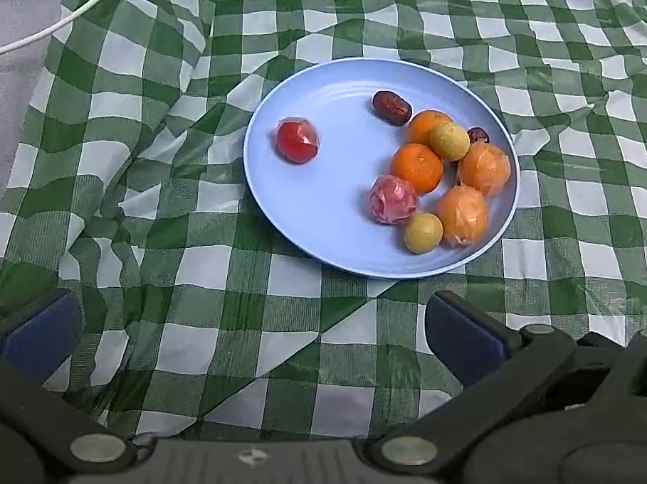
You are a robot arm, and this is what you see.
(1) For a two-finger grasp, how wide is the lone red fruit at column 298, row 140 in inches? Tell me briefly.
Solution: Roughly 1.3 inches.
